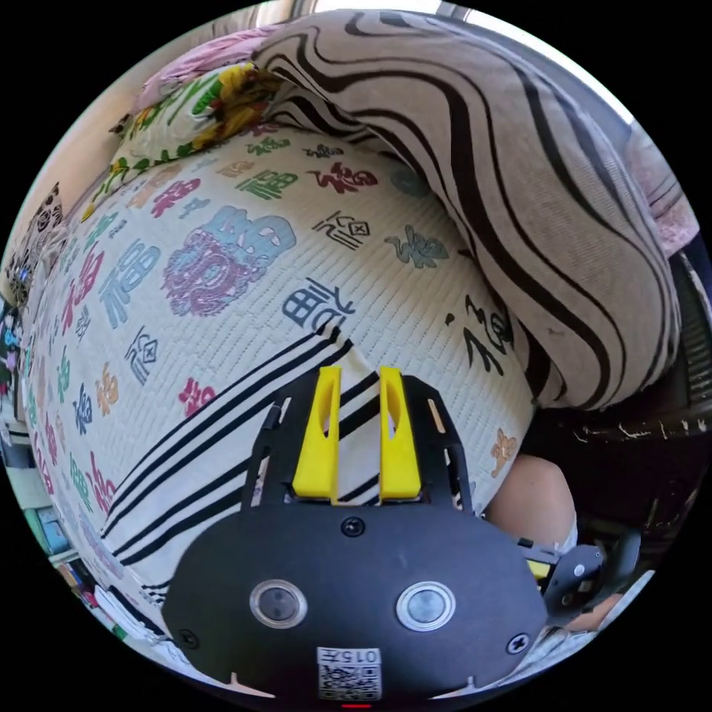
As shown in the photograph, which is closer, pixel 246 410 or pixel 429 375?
pixel 246 410

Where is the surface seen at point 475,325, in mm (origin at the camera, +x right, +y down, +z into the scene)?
(180, -57, 294)

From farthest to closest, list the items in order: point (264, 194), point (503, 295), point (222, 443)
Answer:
point (264, 194) > point (503, 295) > point (222, 443)

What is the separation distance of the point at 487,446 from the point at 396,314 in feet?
0.76

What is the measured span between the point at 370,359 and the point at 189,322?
0.846ft

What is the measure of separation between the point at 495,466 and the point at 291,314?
0.36 meters

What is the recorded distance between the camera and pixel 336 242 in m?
0.30

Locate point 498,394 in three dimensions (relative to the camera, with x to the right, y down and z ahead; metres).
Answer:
(0.211, 0.048, 0.276)

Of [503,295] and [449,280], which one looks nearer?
[503,295]

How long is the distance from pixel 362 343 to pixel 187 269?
0.31m

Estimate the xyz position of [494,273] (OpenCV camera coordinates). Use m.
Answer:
(0.194, -0.129, 0.248)

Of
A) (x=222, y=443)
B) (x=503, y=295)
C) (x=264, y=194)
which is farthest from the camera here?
(x=264, y=194)

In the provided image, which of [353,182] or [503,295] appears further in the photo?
[353,182]

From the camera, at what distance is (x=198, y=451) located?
0.20m

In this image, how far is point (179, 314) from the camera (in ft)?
0.76

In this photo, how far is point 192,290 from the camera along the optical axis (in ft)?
0.79

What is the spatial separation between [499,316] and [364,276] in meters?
0.24

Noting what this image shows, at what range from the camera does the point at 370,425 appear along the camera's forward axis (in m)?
0.24

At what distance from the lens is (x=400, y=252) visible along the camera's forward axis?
30.8 cm

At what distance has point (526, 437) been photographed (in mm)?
288

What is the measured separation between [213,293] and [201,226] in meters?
0.17

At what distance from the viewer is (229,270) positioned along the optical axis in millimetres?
258

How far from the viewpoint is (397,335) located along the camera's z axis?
271 mm
